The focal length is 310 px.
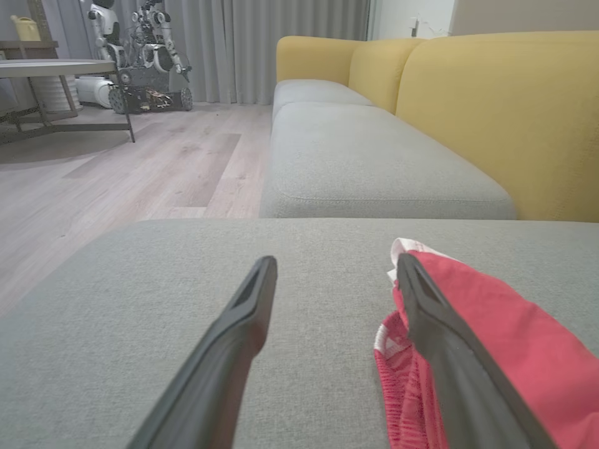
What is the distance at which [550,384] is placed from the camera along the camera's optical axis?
0.150 metres

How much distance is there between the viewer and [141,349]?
245mm

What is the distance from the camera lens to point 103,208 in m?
1.272

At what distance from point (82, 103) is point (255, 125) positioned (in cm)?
175.3

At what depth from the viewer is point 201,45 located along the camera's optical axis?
3.306 metres

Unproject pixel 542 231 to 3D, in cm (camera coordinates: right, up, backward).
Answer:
(35.7, -0.9, -40.6)

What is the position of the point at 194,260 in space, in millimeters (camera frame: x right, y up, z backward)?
(-115, -40, -349)

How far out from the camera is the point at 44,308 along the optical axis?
299 mm

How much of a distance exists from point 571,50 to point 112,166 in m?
1.889

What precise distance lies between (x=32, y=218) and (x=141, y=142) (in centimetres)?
101.6

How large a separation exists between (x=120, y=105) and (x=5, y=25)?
882 mm

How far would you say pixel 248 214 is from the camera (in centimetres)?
124.6

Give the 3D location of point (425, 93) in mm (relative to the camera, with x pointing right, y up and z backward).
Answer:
(506, 529, -1189)

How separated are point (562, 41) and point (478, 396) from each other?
34.83 inches

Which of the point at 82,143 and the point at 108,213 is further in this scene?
the point at 82,143

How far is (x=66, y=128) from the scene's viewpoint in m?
2.091

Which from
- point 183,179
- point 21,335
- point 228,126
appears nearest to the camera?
point 21,335

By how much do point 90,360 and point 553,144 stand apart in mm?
813

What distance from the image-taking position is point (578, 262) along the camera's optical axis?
324 mm

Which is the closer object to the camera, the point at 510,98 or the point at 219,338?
the point at 219,338

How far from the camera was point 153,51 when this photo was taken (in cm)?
292.2

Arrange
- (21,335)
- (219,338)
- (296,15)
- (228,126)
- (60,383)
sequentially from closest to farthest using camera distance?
(219,338), (60,383), (21,335), (228,126), (296,15)
